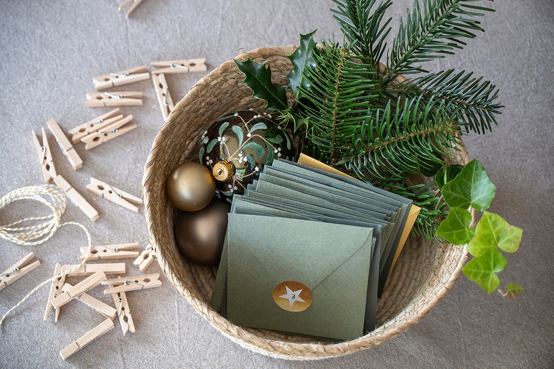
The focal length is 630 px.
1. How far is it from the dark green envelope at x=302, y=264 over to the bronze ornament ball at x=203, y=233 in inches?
4.7
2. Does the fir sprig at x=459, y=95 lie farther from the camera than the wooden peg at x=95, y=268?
No.
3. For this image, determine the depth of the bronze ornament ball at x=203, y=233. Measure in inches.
28.0
